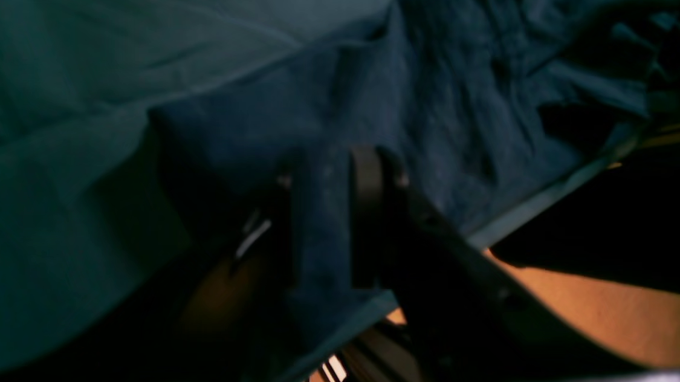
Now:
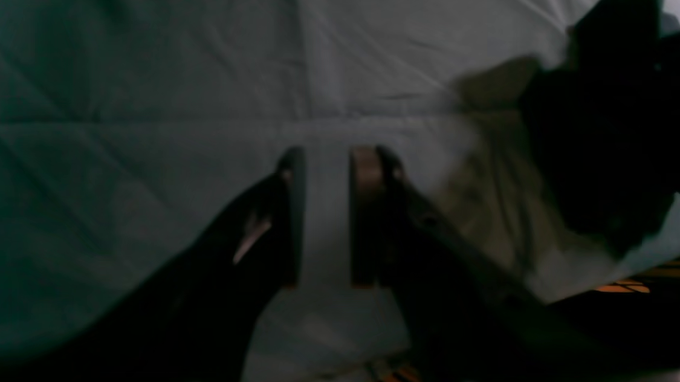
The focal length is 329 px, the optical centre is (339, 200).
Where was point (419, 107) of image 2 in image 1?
[209, 66]
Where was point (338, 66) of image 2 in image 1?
[51, 39]
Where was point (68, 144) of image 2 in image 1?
out of view
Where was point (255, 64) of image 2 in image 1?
out of view
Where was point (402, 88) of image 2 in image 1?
[173, 43]
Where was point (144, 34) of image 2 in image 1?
out of view
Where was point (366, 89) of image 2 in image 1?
[111, 61]
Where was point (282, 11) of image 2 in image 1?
out of view
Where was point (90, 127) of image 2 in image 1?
out of view
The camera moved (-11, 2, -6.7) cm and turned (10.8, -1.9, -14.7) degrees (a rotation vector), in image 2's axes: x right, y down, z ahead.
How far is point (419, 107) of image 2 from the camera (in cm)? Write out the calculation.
Match in image 1: (209, 66)
Lens distortion: small
With the camera's turn undone = (209, 66) rotated by (-10.8, 1.9, 14.7) degrees = (257, 110)
Shift in x = 257 − 419 = -162 px
Pixels from centre = 257 − 339 = -82 px
Depth = (focal length × move right − pixels from centre × move ahead) / shift = (329 × (-11) − (-82) × (-6.7)) / (-162) = (-3619 − 549.4) / (-162) = -4168.4 / (-162) = 25.7 cm
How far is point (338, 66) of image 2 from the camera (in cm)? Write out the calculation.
Match in image 1: (51, 39)
Lens distortion: small
With the camera's turn undone = (51, 39) rotated by (-10.8, 1.9, 14.7) degrees = (130, 55)
Shift in x = 130 − 338 = -208 px
Pixels from centre = 130 − 339 = -209 px
Depth = (focal length × move right − pixels from centre × move ahead) / shift = (329 × (-11) − (-209) × (-6.7)) / (-208) = (-3619 − 1400.3) / (-208) = -5019.3 / (-208) = 24.1 cm
